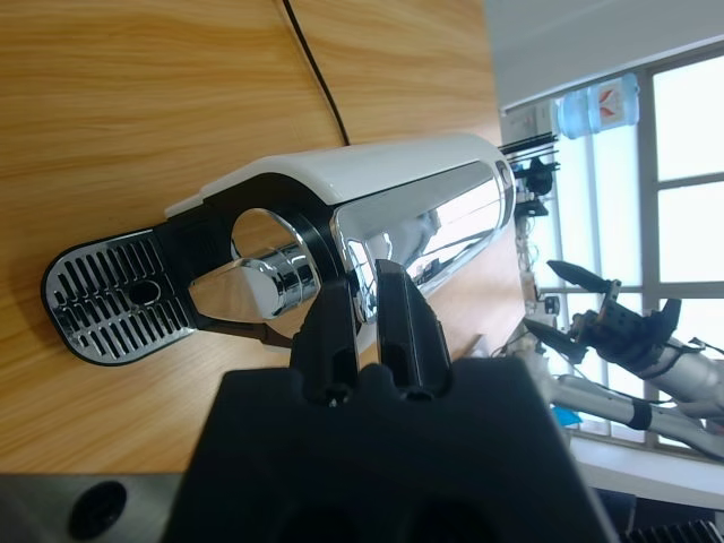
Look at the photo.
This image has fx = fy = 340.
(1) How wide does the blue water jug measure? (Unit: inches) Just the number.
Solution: 9.0
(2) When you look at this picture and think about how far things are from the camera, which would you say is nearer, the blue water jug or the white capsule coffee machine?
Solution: white capsule coffee machine
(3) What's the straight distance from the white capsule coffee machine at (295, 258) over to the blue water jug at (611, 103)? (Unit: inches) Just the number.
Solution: 84.4
